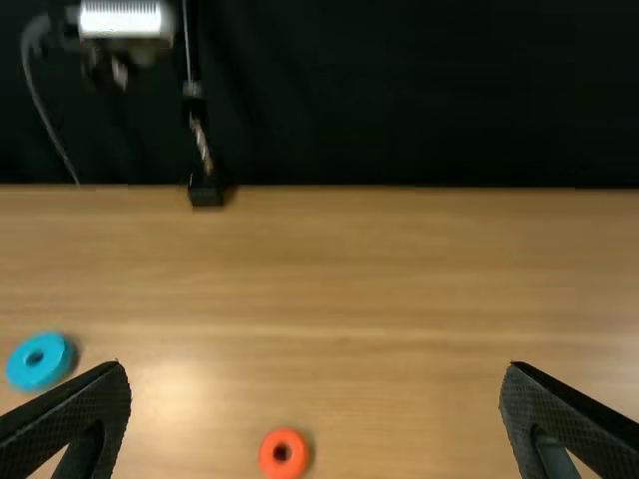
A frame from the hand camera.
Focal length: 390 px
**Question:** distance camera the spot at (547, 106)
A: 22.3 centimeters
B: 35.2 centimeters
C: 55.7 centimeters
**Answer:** C

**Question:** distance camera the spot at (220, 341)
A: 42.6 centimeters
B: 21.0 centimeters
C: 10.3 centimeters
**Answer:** A

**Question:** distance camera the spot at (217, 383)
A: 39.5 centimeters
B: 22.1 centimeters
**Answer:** A

